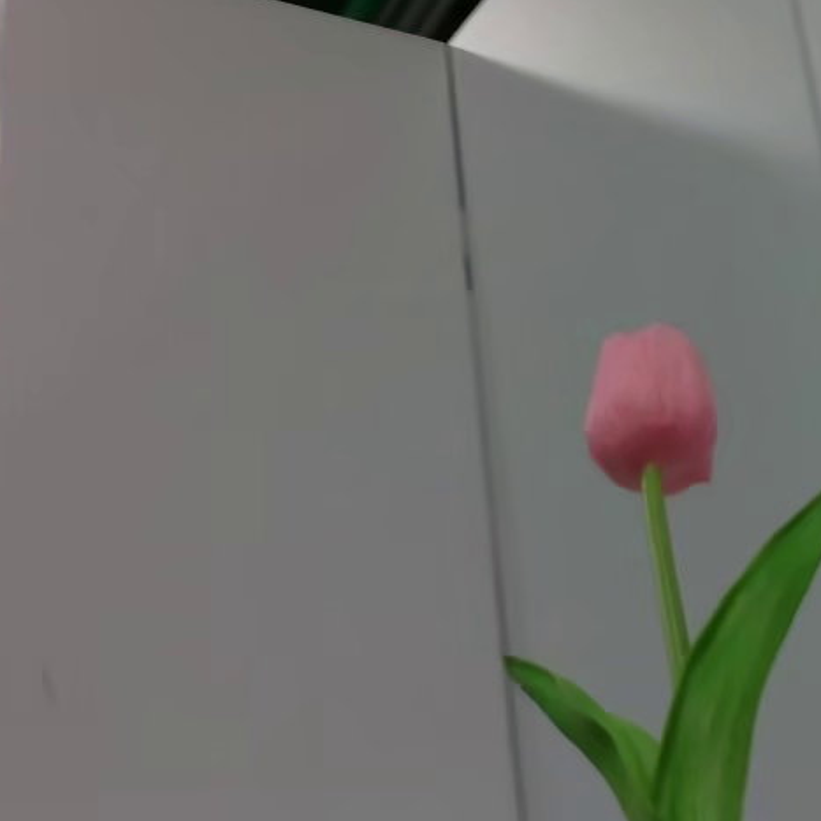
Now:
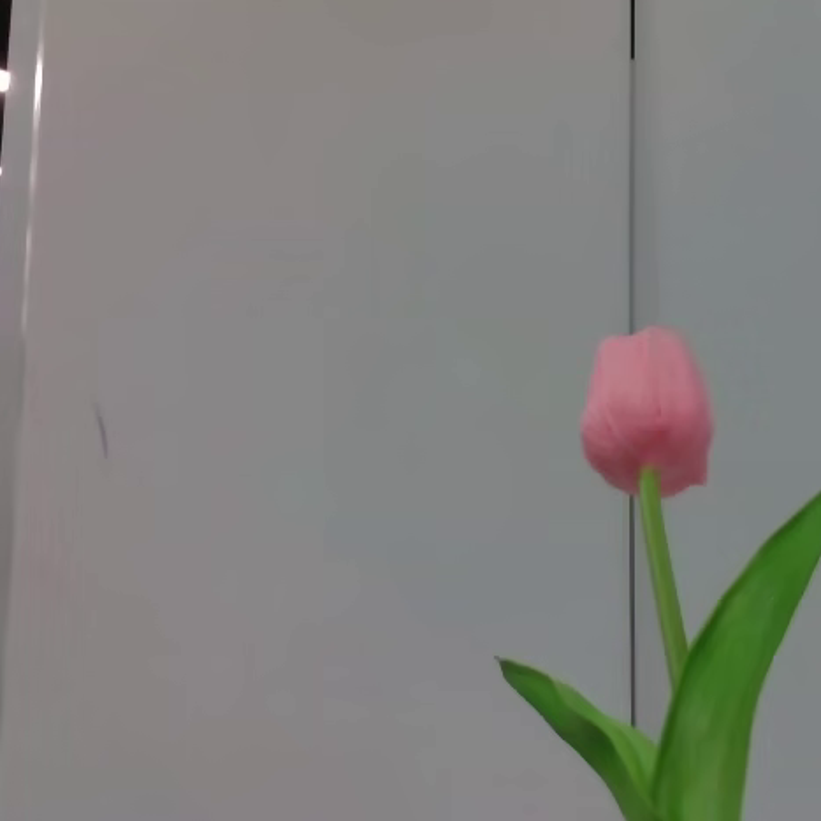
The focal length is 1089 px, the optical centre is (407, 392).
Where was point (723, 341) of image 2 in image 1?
[555, 558]
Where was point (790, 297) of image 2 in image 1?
[604, 519]
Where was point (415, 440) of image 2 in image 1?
[304, 666]
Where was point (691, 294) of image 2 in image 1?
[527, 520]
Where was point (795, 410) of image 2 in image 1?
[618, 612]
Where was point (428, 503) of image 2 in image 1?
[318, 721]
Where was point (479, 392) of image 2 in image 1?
[356, 619]
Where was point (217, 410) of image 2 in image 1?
[132, 657]
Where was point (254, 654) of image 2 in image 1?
out of view
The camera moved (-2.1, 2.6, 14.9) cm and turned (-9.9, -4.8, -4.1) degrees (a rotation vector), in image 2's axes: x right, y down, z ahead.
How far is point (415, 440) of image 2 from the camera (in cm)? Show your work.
Same point in image 1: (304, 666)
Lens distortion: small
Without the rotation = (304, 666) rotated by (9.9, 4.8, 4.1) degrees = (385, 467)
Shift in x = 385 − 415 = -30 px
Pixels from centre = 385 − 407 = -22 px
Depth = (focal length × move right − pixels from centre × move ahead) ÷ shift = (1089 × (-2.1) − (-22) × 14.9) ÷ (-30) = (-2286.9 − (-327.8)) ÷ (-30) = -1959.1 ÷ (-30) = 65.3 cm
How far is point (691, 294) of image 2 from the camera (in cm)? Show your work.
Same point in image 1: (527, 520)
Lens distortion: small
Without the rotation = (527, 520) rotated by (9.9, 4.8, 4.1) degrees = (617, 343)
Shift in x = 617 − 691 = -74 px
Pixels from centre = 617 − 407 = 210 px
Depth = (focal length × move right − pixels from centre × move ahead) ÷ shift = (1089 × (-2.1) − 210 × 14.9) ÷ (-74) = (-2286.9 − 3129) ÷ (-74) = -5415.9 ÷ (-74) = 73.2 cm
